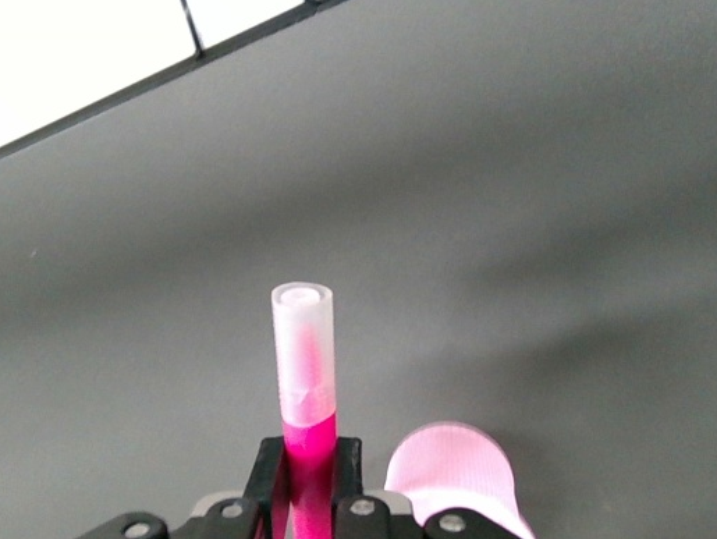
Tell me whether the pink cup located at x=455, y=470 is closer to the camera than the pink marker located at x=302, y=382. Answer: no
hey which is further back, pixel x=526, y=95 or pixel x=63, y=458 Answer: pixel x=63, y=458
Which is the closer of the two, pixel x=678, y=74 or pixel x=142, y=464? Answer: pixel x=678, y=74
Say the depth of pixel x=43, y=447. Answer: about 39.4 cm
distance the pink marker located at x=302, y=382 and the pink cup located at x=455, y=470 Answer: about 17.3 cm
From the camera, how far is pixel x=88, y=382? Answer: about 38.6 cm
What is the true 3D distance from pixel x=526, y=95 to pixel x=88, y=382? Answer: about 35.6 cm
